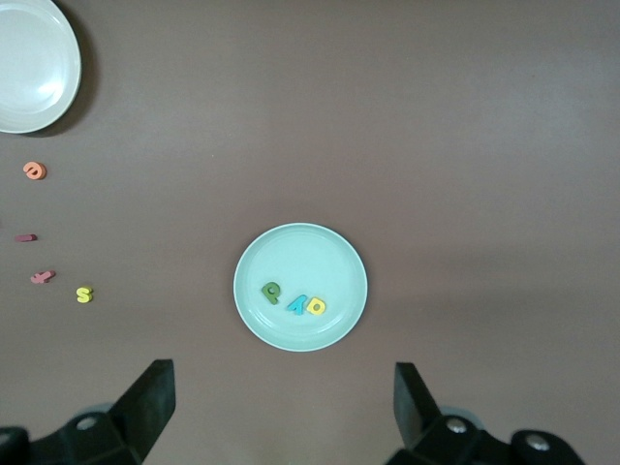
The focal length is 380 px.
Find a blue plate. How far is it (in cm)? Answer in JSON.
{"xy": [300, 288], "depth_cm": 57.6}
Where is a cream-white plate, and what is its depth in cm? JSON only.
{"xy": [40, 50], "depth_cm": 52.4}
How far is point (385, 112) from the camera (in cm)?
53.7
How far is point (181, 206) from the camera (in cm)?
56.2
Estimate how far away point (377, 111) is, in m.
0.54
